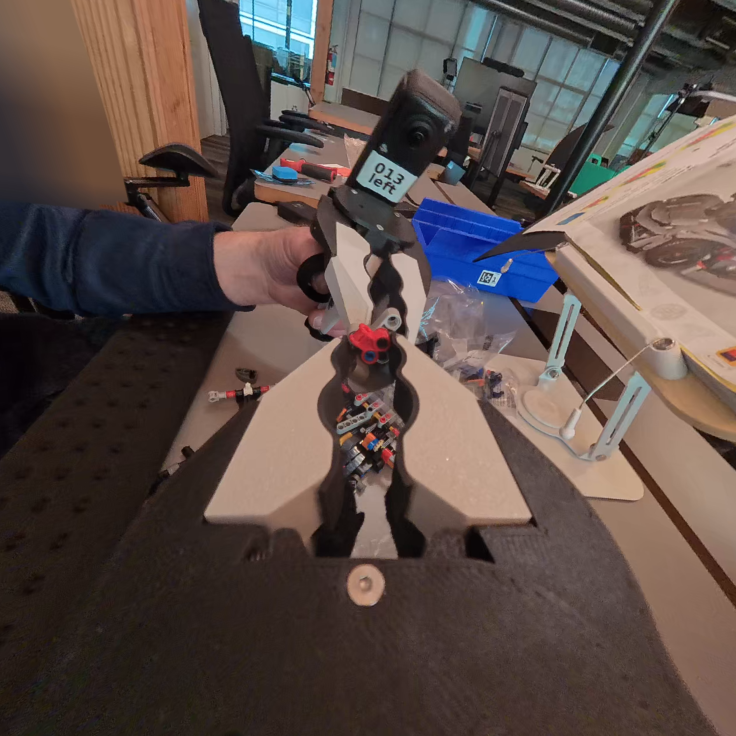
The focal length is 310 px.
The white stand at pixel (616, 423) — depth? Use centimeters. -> 30.7
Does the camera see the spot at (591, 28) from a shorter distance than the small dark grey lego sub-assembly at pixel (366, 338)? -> no
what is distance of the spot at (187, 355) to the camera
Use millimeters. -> 318
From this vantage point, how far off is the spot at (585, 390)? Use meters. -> 0.477
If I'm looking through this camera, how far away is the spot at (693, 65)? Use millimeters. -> 4864
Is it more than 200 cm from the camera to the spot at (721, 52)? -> yes
